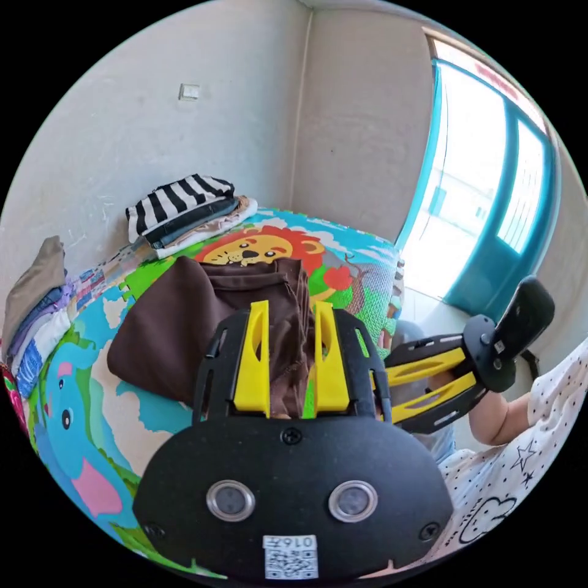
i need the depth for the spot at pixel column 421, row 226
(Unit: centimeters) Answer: 131.0 cm or so.
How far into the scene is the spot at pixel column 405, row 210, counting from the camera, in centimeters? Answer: The camera is 114.8 cm from the spot at pixel column 405, row 210.
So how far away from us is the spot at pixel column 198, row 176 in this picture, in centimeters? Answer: The camera is 59.0 cm from the spot at pixel column 198, row 176.
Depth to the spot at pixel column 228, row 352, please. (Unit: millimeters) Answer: Maybe 79 mm.
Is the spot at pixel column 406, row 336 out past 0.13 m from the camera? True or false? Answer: True
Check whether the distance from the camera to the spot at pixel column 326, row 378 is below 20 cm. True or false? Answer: True
